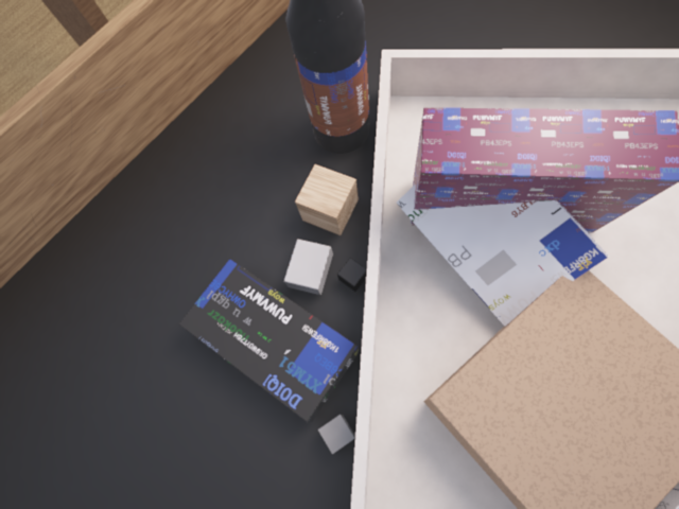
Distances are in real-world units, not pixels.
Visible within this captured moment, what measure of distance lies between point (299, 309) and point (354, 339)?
74 mm

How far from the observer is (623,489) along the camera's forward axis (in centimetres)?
38.4

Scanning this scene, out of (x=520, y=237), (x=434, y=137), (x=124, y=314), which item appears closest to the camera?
(x=434, y=137)

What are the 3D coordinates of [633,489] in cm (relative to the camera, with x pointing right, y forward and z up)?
(24.7, 38.4, -19.7)

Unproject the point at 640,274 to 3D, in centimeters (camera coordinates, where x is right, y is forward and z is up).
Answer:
(33.7, 51.1, -2.2)

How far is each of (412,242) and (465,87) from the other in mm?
221

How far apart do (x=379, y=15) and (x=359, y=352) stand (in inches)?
19.38

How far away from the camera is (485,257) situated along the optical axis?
0.476 meters

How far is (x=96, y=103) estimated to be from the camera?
1.753 feet

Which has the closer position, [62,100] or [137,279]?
[62,100]

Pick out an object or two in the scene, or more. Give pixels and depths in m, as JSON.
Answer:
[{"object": "block", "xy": [327, 199], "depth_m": 0.522}, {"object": "box", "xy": [271, 339], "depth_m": 0.489}]

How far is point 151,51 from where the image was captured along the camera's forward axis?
0.551 m

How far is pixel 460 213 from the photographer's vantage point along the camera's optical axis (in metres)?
0.477

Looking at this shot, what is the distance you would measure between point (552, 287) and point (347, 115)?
29.0 centimetres

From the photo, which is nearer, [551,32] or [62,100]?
[62,100]

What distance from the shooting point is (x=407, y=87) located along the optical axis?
602 mm

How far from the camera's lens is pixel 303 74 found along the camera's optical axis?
0.480m

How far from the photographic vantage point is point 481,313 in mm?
512
